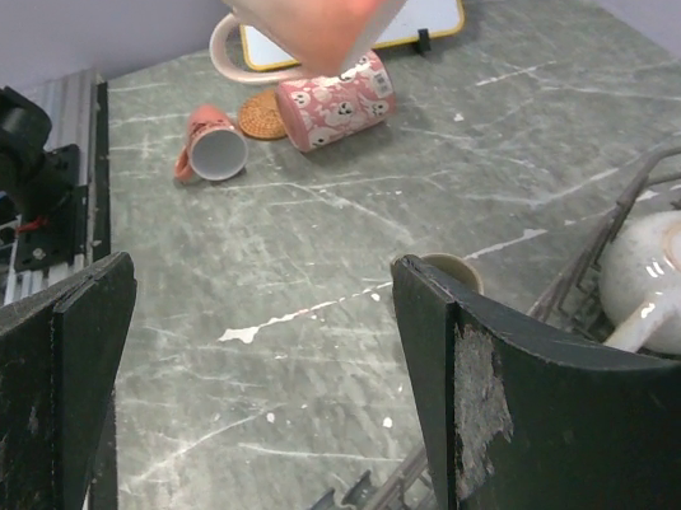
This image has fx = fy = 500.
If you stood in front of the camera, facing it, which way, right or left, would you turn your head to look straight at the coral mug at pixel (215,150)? right
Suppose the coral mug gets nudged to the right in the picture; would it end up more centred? yes
